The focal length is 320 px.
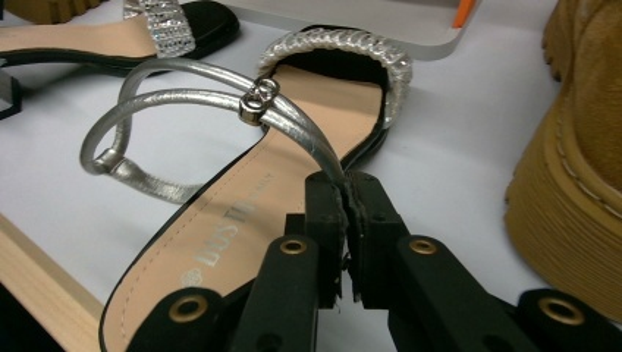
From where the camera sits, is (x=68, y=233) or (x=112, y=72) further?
(x=112, y=72)

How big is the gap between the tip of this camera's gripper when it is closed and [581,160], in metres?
0.089

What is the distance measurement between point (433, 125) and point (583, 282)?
4.28 inches

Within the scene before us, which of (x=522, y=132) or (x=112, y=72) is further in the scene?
(x=112, y=72)

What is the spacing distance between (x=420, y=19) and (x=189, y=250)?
25.1 cm

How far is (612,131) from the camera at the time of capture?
10.1 centimetres

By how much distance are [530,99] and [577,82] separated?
83mm

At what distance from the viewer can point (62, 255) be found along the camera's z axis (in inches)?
6.56

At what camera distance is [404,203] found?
16.6 centimetres

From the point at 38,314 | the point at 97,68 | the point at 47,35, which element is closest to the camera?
the point at 38,314

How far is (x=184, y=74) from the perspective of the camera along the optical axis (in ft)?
0.854

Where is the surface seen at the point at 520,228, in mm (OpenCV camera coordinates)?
(90, 23, 137)

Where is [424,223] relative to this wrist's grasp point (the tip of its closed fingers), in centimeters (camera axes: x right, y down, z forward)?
(4.8, 1.7, 4.5)

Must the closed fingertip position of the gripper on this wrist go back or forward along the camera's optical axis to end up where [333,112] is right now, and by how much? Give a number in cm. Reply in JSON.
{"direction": "forward", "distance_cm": 7.2}

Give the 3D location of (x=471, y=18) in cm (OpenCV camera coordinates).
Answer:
(13.3, -13.0, 26.0)

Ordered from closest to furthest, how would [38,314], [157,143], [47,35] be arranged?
[38,314]
[157,143]
[47,35]

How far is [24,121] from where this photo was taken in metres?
0.241

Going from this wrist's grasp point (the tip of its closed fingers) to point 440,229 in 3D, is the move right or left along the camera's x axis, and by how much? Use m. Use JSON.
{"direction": "right", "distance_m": 0.055}

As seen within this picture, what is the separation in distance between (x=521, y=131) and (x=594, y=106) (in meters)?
0.083

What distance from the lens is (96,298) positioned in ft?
0.496

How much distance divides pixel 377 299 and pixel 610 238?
0.290ft

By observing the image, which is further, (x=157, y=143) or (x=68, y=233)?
(x=157, y=143)

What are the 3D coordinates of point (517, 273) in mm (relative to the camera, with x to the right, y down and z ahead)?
(90, 43, 138)

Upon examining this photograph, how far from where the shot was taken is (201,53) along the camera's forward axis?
26.4 centimetres

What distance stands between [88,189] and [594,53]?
255 mm

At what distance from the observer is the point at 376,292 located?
0.075 m

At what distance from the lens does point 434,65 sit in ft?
0.758
